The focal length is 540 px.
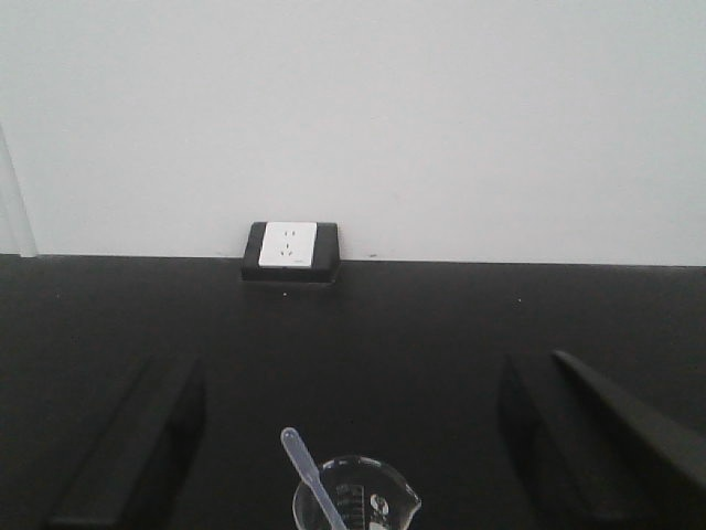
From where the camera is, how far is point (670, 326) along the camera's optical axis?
69.2 centimetres

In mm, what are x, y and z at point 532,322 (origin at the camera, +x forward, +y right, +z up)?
(714, 235, -99)

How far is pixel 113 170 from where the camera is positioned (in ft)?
3.02

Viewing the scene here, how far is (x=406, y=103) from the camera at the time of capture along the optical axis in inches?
31.75

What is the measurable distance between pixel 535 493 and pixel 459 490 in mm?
417

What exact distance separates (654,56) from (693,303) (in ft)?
1.10

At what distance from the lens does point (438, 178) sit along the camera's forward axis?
845 millimetres

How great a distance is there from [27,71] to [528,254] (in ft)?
2.80

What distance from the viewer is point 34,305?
0.83 m

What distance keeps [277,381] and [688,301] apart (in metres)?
0.56

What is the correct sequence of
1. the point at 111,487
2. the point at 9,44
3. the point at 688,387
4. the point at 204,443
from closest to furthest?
the point at 111,487 → the point at 204,443 → the point at 688,387 → the point at 9,44

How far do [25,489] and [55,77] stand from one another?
37.59 inches

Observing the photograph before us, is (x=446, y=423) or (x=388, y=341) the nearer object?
(x=446, y=423)

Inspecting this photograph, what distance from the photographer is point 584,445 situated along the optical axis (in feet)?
0.28

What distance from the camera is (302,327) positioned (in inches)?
28.77

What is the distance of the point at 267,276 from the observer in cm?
86.3

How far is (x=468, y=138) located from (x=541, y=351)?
0.33 m

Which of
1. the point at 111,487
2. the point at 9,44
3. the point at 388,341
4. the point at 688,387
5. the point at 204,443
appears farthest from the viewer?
the point at 9,44

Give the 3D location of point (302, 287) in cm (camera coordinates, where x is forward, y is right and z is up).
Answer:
(84.0, -7.6, -6.2)

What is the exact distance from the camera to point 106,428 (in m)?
0.09

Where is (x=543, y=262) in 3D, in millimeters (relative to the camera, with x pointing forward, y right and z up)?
(874, 305, -24)

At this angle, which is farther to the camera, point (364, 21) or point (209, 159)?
point (209, 159)

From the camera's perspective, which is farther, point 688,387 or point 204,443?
point 688,387
